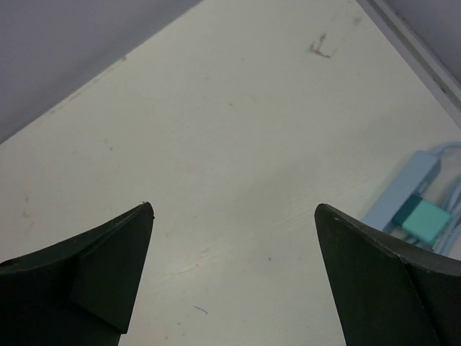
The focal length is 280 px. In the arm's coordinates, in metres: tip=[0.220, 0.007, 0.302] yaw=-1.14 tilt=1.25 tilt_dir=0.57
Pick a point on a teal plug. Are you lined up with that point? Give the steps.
Teal plug: at (418, 216)
Going straight down, the gripper lands at: (315, 252)
Offset right in the image ≈ 0.128 m
Offset up in the image ≈ 0.035 m
Image right, in the arm's axes = (cos(yaw), sin(yaw)) = (cos(-1.14), sin(-1.14)) = (0.418, -0.909)
Image up, in the arm's axes = (-sin(yaw), cos(yaw)) = (0.909, 0.418)
Move = offset right · image right + offset up · image up = 0.128 · (0.418, -0.909) + 0.035 · (0.909, 0.418) = (0.085, -0.102) m
Target = tip + move = (0.220, 0.007) + (0.085, -0.102) = (0.305, -0.095) m
Length of the move = √(0.085² + (-0.102)²) = 0.133 m
Lined up (within 0.02 m)? 0.133 ≥ 0.02, so no
